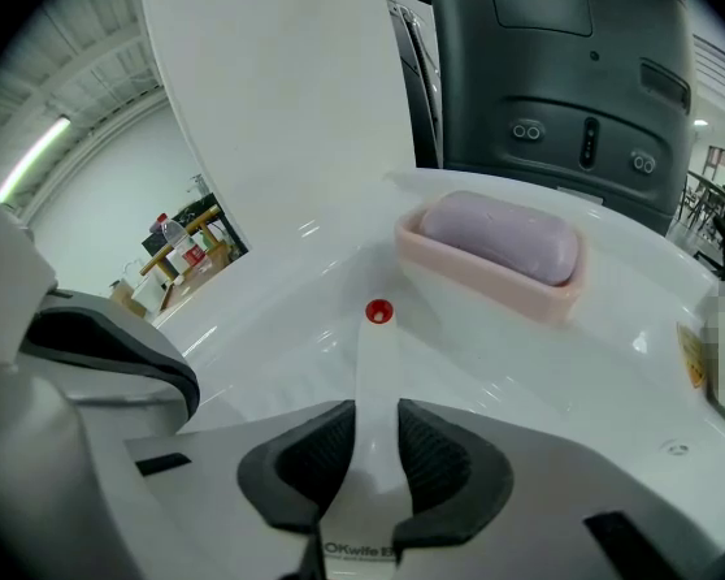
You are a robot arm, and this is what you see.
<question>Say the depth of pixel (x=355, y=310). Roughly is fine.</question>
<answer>approximately 164 mm</answer>
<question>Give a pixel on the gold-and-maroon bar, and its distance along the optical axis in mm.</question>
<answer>I can't find the gold-and-maroon bar in this picture.</answer>
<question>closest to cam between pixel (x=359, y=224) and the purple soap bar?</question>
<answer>the purple soap bar</answer>
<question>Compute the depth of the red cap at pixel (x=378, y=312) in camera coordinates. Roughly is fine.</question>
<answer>approximately 145 mm</answer>
